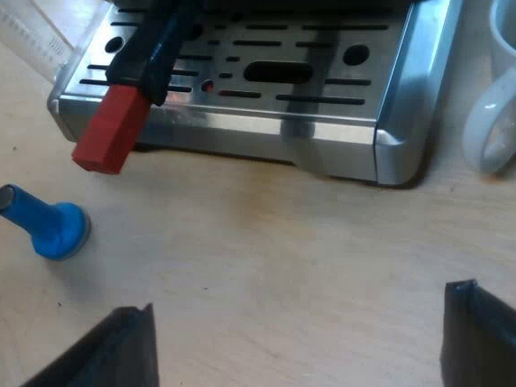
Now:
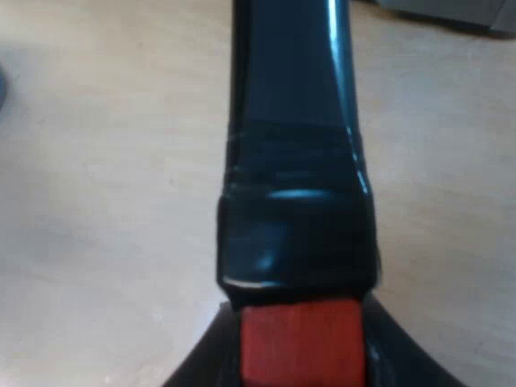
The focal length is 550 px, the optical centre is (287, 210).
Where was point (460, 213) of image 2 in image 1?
[348, 314]
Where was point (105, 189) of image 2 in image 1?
[122, 291]
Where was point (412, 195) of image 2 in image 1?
[315, 299]
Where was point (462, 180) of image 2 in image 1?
[353, 289]
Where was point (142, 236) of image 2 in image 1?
hidden
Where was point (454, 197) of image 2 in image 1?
[345, 301]
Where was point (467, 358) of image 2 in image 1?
out of view
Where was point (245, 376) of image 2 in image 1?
out of view
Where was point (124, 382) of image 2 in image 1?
out of view
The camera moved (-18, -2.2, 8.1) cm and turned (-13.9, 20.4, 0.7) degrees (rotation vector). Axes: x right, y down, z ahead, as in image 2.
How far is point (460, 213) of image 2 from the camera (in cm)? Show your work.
Match in image 1: (348, 314)
Lens distortion: small
With the camera's turn undone = (348, 314) rotated by (13.9, -20.4, -0.7) degrees = (149, 179)
Shift in x = 149 - 460 = -311 px
Pixels from centre = 149 - 287 = -138 px
Depth = (focal length * move right - pixels from centre * move ahead) / shift = (550 * (-18) - (-138) * 8.1) / (-311) = (-9900 - (-1117.8)) / (-311) = -8782.2 / (-311) = 28.2 cm
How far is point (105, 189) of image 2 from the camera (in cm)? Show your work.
Match in image 1: (122, 291)
Lens distortion: small
With the camera's turn undone = (122, 291) rotated by (13.9, -20.4, -0.7) degrees = (-127, 162)
Shift in x = -127 - 105 = -232 px
Pixels from centre = -127 - 287 = -414 px
Depth = (focal length * move right - pixels from centre * move ahead) / shift = (550 * (-18) - (-414) * 8.1) / (-232) = (-9900 - (-3353.4)) / (-232) = -6546.6 / (-232) = 28.2 cm
